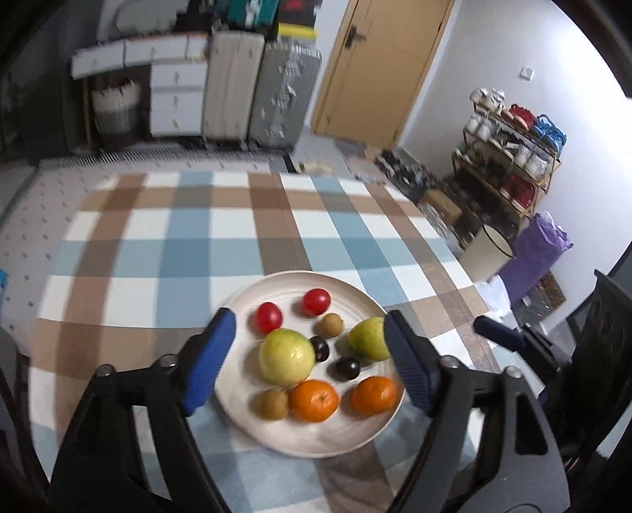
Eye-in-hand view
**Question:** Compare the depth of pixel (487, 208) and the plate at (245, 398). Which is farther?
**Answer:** Pixel (487, 208)

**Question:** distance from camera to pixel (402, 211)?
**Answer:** 0.512 meters

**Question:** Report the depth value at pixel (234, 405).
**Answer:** 0.166 meters

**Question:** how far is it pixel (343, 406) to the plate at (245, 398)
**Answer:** 0.094 meters

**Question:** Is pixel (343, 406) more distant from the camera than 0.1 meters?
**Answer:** Yes

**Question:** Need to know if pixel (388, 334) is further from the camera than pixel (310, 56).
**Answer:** No

